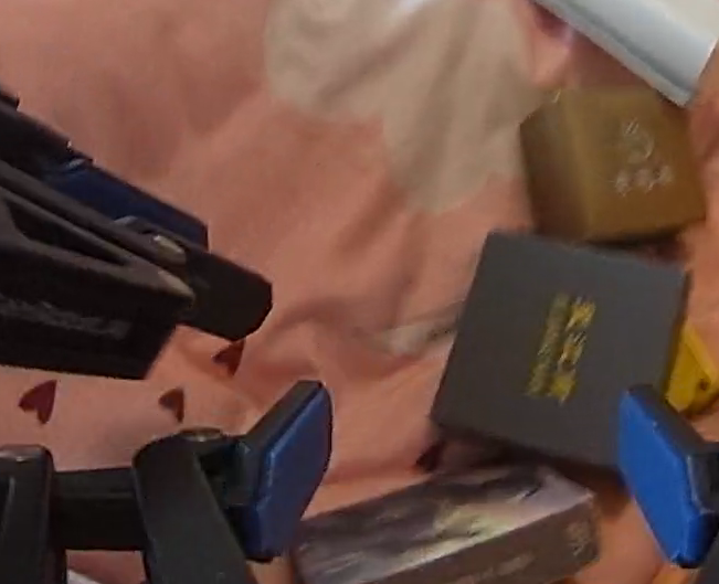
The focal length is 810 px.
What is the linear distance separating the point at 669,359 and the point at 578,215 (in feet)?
0.23

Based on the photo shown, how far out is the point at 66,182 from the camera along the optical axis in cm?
18.7

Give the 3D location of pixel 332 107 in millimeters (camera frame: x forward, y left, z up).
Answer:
(308, 11, 69)

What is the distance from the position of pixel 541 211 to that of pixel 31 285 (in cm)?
25.2

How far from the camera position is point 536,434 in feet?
0.88

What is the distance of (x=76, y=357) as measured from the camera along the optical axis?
0.13 meters

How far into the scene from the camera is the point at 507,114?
1.120 feet

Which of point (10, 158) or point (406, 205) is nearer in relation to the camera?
point (10, 158)

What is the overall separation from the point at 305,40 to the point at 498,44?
0.09 meters

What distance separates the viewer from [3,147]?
181mm

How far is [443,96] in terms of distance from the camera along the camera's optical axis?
329mm

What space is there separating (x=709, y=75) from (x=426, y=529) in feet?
0.66

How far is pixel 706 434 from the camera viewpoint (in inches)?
11.35

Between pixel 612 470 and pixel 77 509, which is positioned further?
pixel 612 470

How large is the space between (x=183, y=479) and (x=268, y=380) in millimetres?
210

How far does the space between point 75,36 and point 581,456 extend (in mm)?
221

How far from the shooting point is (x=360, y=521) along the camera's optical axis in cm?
26.7

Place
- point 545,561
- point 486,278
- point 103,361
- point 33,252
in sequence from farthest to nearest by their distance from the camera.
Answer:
point 486,278 → point 545,561 → point 103,361 → point 33,252

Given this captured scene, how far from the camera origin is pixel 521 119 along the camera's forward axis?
34.4 centimetres

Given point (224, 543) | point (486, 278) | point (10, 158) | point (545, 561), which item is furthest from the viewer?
point (486, 278)

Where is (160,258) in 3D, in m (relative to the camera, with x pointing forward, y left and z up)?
(0.166, 0.041, 0.006)

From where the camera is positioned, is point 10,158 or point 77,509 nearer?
point 77,509

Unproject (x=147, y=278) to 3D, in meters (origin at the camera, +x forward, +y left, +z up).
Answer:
(0.141, 0.037, 0.002)
